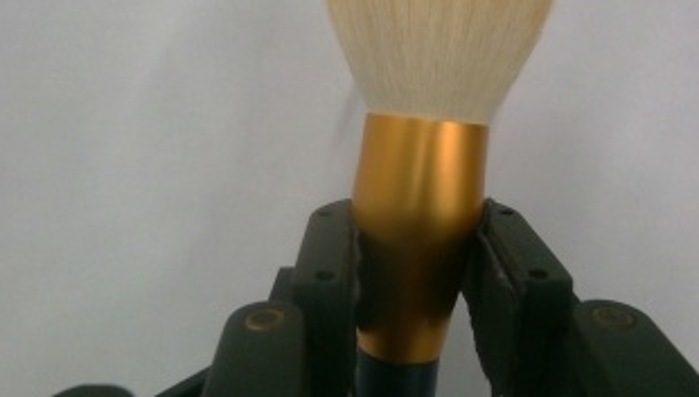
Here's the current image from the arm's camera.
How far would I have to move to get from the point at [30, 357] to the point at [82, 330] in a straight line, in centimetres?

roughly 1.4 centimetres

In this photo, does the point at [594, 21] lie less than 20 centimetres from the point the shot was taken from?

Yes.

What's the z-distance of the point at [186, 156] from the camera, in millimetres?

Looks like 133 millimetres.

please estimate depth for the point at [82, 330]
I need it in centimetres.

Maybe 12.5 centimetres.

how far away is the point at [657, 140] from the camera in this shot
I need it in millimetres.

147 millimetres.

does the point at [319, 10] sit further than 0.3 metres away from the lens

No.

